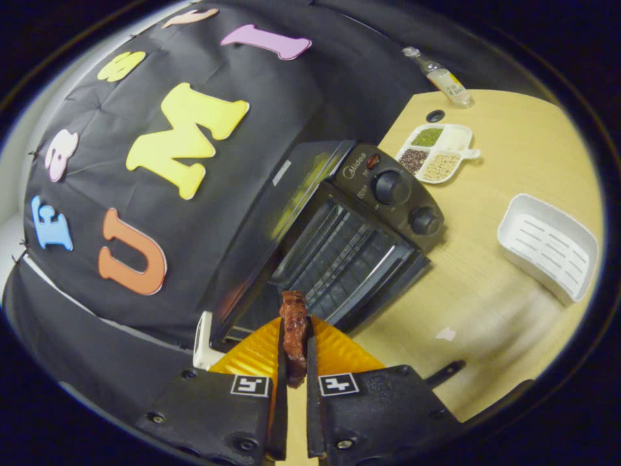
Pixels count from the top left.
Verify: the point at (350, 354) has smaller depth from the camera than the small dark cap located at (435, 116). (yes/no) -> Yes.
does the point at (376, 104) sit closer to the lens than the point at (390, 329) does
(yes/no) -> No.
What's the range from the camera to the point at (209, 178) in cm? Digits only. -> 51.8
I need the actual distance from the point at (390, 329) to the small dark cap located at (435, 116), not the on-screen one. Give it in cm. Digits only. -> 51.3
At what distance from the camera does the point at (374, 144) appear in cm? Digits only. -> 59.4
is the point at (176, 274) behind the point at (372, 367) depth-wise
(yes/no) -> Yes.
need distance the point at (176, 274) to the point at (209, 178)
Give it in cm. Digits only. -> 37.3
